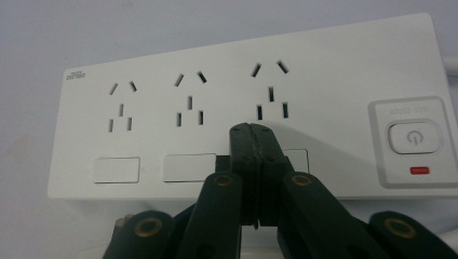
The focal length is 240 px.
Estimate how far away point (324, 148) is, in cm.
10.9
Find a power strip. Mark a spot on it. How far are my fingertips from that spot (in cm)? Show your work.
Where the fingertips would meet: at (247, 142), depth ≈ 11.2 cm
Power strip: at (342, 85), depth ≈ 11.2 cm
Ahead = object depth - fingertip depth = 11.2 - 11.2 = 0.0 cm
Right of the fingertips ≈ 4.6 cm
Down from the fingertips ≈ -2.7 cm
Distance = sqrt(ahead^2 + right^2 + down^2) = sqrt(0.0^2 + 4.6^2 + (-2.7)^2) = 5.3 cm
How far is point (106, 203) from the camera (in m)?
0.157
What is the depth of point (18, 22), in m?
0.219
